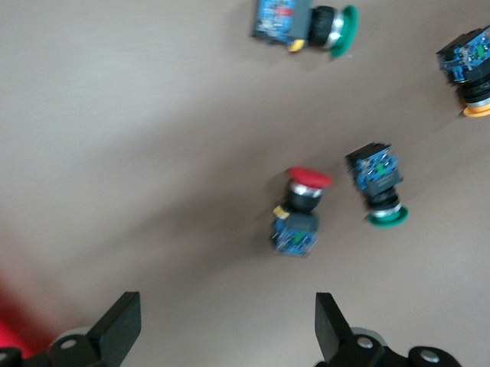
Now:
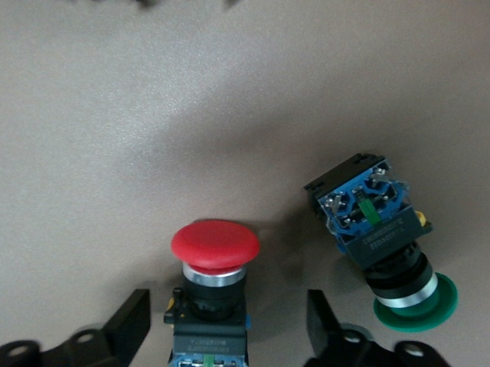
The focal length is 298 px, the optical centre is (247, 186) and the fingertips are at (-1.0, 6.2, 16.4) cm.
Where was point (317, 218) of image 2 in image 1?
[349, 173]
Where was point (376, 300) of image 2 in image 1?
[369, 214]
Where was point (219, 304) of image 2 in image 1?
[305, 206]
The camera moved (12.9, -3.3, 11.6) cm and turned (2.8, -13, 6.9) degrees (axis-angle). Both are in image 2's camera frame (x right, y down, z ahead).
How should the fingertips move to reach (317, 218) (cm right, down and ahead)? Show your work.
In image 1: (349, 173)
Lens distortion: small
With the camera's turn undone = (349, 173) rotated by (-2.8, 13, -6.9) degrees = (430, 169)
Disparity in x = 430 − 317 = 113 px
Pixels from centre = 430 − 247 = 183 px
Depth = (focal length × move right − pixels from centre × move ahead) / disparity = (298 × 12.9 − 183 × 11.6) / 113 = (3844.2 − 2122.8) / 113 = 1721.4 / 113 = 15.2 cm
Right of the camera = (x − centre x) × depth / focal length = (317 − 247) × 15.2 / 298 = 3.6 cm
Down from the camera = (y − centre y) × depth / focal length = (218 − 186) × 15.2 / 298 = 1.6 cm
Offset = (right, down, depth) − fingertips = (3.6, 1.6, 15.2) − (-1.0, 6.2, 16.4) = (4.6, -4.6, -1.2) cm
Between the fingers? no
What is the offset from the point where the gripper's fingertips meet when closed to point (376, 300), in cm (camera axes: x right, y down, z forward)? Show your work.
In image 1: (369, 214)
Lens distortion: small
With the camera's turn undone = (369, 214) rotated by (-2.8, 13, -6.9) degrees = (462, 212)
Disparity in y = 212 − 300 = -88 px
Pixels from centre = 212 − 186 = 26 px
Depth = (focal length × move down − pixels from centre × move ahead) / disparity = (298 × (-3.3) − 26 × 11.6) / (-88) = (-983.4 − 301.6) / (-88) = -1285 / (-88) = 14.6 cm
Right of the camera = (x − centre x) × depth / focal length = (376 − 247) × 14.6 / 298 = 6.3 cm
Down from the camera = (y − centre y) × depth / focal length = (300 − 186) × 14.6 / 298 = 5.6 cm
Offset = (right, down, depth) − fingertips = (6.3, 5.6, 14.6) − (-1.0, 6.2, 16.4) = (7.3, -0.6, -1.8) cm
Between the fingers? no
